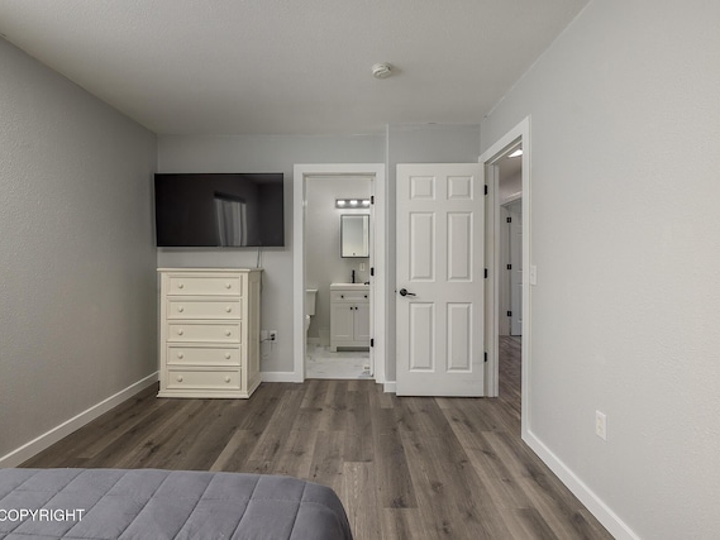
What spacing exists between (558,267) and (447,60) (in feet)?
4.54

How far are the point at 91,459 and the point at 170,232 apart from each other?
6.59 ft

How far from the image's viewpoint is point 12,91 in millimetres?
2074

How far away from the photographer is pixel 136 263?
3.28 metres

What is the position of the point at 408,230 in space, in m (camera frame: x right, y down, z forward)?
(0.41, -0.33, 3.23)

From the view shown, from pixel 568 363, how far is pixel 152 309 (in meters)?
3.43

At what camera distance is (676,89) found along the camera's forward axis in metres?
1.31

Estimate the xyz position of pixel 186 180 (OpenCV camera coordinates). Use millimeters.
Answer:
(-1626, -840, 3493)

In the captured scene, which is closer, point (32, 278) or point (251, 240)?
point (32, 278)

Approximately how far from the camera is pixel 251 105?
9.61ft

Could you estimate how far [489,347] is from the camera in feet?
10.8

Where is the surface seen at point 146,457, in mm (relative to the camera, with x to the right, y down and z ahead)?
(-1259, 1101, 2188)

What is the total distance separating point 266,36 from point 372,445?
2.47m

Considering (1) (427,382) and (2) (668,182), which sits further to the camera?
(1) (427,382)

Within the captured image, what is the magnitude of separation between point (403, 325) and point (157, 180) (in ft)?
8.65

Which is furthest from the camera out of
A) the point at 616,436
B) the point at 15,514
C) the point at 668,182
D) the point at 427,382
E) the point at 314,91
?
the point at 427,382

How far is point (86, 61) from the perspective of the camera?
2.27 meters

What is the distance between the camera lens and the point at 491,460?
2.22 m

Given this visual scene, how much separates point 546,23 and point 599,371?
1734 millimetres

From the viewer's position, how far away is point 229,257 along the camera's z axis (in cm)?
365

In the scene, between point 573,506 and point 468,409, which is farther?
point 468,409

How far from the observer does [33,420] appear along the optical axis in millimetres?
2205

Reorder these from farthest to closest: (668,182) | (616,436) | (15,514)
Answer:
(616,436) > (668,182) > (15,514)
